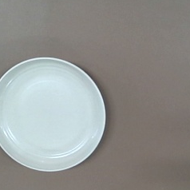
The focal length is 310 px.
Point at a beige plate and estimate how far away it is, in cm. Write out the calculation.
Pixel: (47, 113)
Opposite edges: (47, 57), (47, 171)
Size in the image = 171 - 57 = 114 px
Real size ≈ 20.0 cm
Depth = focal length × real size / size in the image = 310 × 20.0 / 114 = 54.4 cm
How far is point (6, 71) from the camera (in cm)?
53.6
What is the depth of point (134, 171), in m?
0.568
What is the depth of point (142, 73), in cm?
52.8
